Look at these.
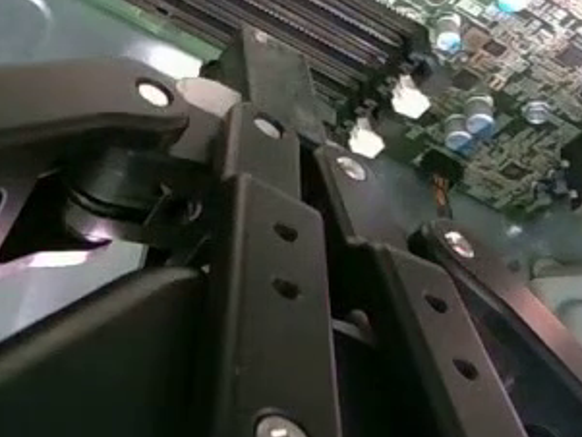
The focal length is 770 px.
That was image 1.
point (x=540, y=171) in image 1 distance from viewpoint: 260 millimeters
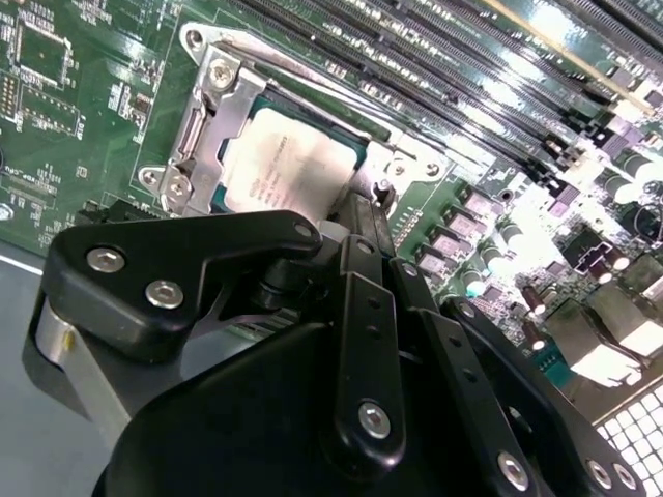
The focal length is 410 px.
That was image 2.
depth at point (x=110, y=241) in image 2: 75 millimeters
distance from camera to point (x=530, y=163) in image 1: 257 millimeters
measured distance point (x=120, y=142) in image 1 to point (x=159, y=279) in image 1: 26 millimeters
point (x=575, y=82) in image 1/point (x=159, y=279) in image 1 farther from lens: Point (x=575, y=82) in image 1
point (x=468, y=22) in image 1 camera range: 216 millimeters
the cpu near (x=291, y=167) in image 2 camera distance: 151 millimeters
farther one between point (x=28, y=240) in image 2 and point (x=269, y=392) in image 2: Point (x=28, y=240) in image 2
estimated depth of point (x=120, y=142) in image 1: 104 millimeters
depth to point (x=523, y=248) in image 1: 267 millimeters
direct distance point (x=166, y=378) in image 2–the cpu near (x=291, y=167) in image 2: 97 millimeters
